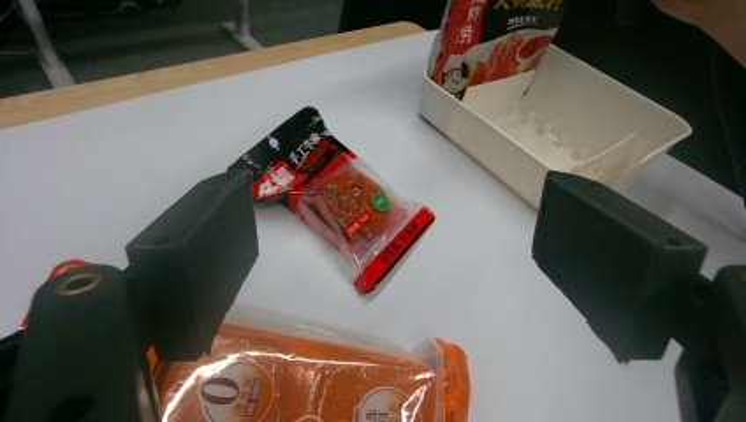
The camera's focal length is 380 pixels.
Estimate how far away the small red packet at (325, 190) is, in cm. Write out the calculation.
True span ≈ 14.6 cm
Edges: (265, 137), (401, 257)
Apparent span = √((401 - 265)² + (257 - 137)²) = 181 px
Depth = focal length · true span / apparent span = 380 · 14.6 / 181 = 30.7 cm
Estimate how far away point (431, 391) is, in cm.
22.1
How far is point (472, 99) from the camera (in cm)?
41.3
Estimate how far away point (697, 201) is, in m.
0.436
